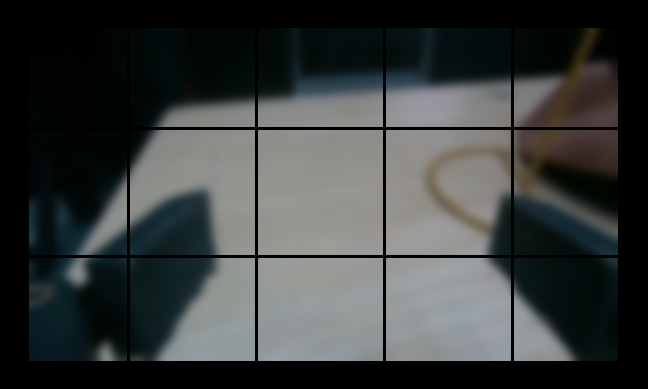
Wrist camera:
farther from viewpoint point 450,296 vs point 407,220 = point 407,220
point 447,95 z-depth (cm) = 52
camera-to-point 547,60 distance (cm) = 136
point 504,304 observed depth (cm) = 16
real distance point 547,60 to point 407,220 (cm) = 161
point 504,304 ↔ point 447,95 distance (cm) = 45
